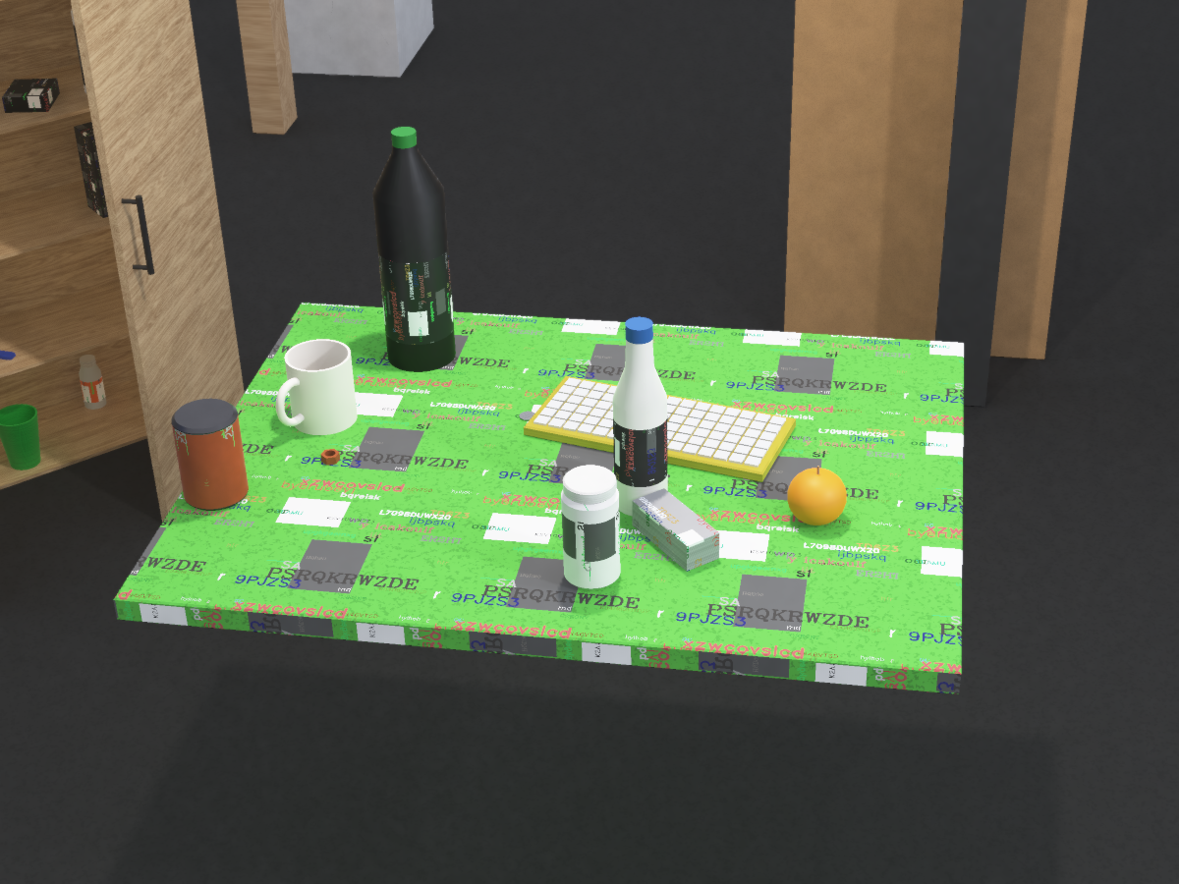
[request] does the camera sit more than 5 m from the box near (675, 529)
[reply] no
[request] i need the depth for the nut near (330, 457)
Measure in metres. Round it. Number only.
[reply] 2.2
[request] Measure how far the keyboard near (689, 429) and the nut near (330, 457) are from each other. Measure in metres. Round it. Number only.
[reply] 0.4
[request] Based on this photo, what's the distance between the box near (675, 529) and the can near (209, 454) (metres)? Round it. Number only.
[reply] 0.5
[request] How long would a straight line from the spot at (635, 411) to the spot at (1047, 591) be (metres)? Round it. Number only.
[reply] 1.3
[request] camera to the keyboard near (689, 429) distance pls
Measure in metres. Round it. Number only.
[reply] 2.2
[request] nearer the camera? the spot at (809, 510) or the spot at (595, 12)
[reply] spot at (809, 510)
